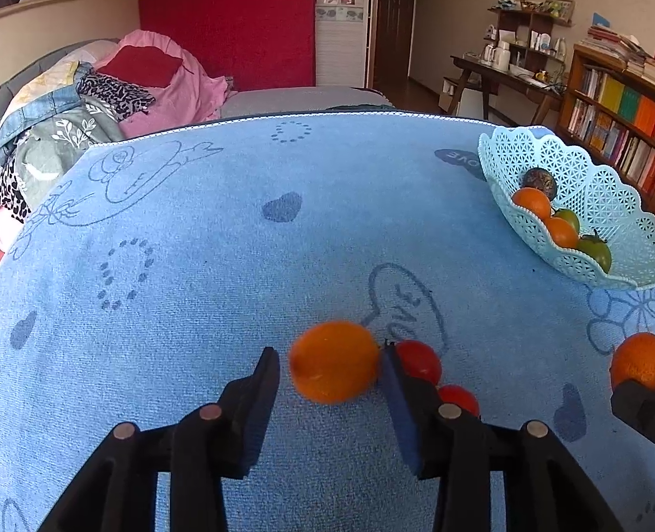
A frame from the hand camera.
Prompt: the spot at pixel column 167, row 233 further from lens than the spot at pixel column 550, row 379
Answer yes or no.
Response: yes

Prompt: Which sits closer to the camera, the spot at pixel column 176, row 320 or the spot at pixel column 314, row 95, in this frame?
Response: the spot at pixel column 176, row 320

Prompt: Okay, the spot at pixel column 271, row 501 versus the spot at pixel column 105, row 168: which one's closer to the camera?
Response: the spot at pixel column 271, row 501

Prompt: Estimate the camera's range to the spot at pixel column 319, row 241. Report lengths in inches. Roughly is fine.
Response: 8 inches

